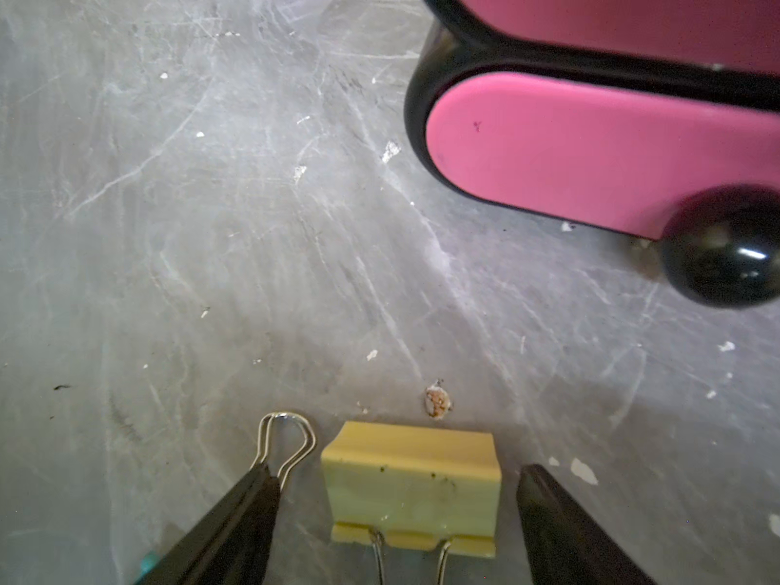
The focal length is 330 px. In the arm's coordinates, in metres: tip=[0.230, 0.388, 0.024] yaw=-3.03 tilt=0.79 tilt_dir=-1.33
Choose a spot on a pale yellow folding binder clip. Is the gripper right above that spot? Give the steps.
Pale yellow folding binder clip: pixel (413, 476)
Spot straight below the gripper: (393, 481)
Offset right in the picture: about 0.006 m
Offset up in the picture: about 0.002 m
Picture right, in the arm's axes = (cos(yaw), sin(yaw)) = (cos(-3.03), sin(-3.03)) = (-0.994, -0.111)
Picture up, in the arm's axes = (-sin(yaw), cos(yaw)) = (0.111, -0.994)
Move = offset right * picture right + offset up * picture up = 0.006 * (-0.994, -0.111) + 0.002 * (0.111, -0.994) = (-0.006, -0.003) m
Goal = tip + move = (0.230, 0.388) + (-0.006, -0.003) = (0.224, 0.385) m
Length of the move = sqrt((-0.006)^2 + (-0.003)^2) = 0.007 m
Lined up (within 0.02 m)? 0.007 < 0.02, so yes
